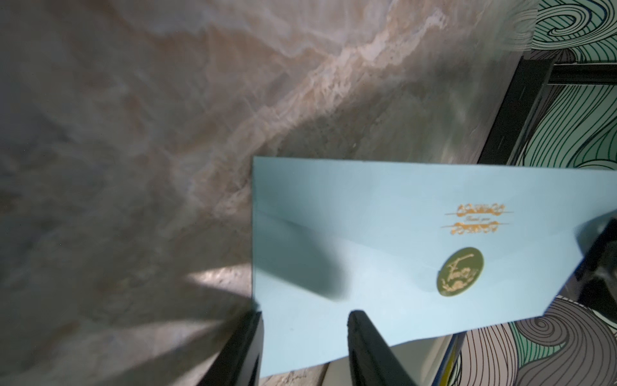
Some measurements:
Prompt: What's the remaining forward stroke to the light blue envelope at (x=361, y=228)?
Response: 0.022 meters

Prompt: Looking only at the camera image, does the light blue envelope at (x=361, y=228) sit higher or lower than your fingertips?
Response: higher

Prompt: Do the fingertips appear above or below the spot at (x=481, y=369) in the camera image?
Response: above

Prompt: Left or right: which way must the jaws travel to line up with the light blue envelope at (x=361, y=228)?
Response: right

